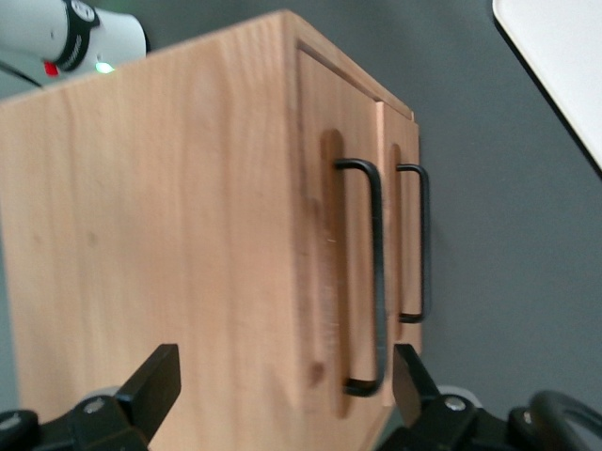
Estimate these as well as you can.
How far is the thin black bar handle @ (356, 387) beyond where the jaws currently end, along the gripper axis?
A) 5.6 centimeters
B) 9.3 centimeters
B
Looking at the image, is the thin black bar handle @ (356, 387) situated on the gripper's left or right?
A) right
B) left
A
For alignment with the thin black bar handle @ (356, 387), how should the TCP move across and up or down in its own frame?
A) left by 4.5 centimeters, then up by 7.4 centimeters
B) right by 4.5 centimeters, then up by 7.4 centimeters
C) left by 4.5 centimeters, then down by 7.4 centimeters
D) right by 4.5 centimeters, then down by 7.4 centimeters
D
